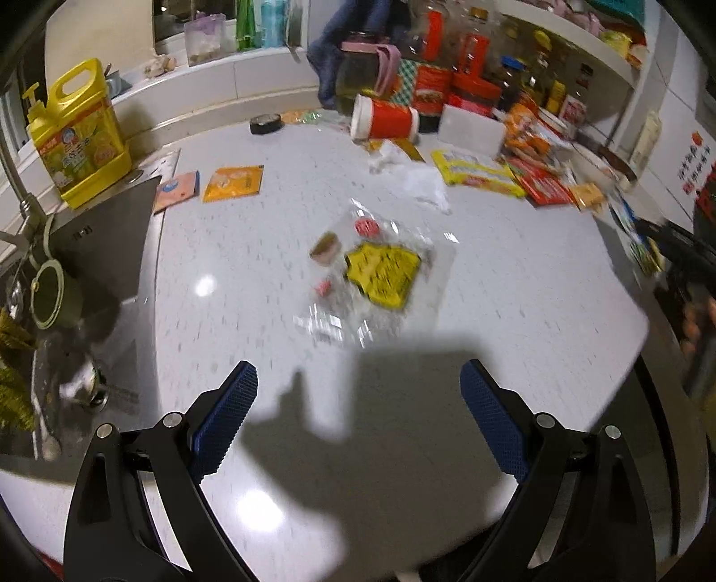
Input: What's the camera-distance offset of the orange sachet seen at (234,182) beyond the yellow label seen at (381,273)? Report lengths in cm. Number only.
Output: 5.9
Input: Depth comparison between the surface at (235,314) and the surface at (236,406): which is farther?
Output: surface at (235,314)
Input: What is the distance between the camera and the red-and-white cup seen at (385,117)? Report lengths in cm. Number only.
Output: 29.8
Input: Depth check: which is nearer the camera, the white counter seen at (251,314) or the pink packet seen at (178,189)?
Output: white counter
Input: Length of the straight line joining the red-and-white cup seen at (385,117) and the yellow label seen at (381,273)? Report lengths in cm. Number only.
Output: 22.9
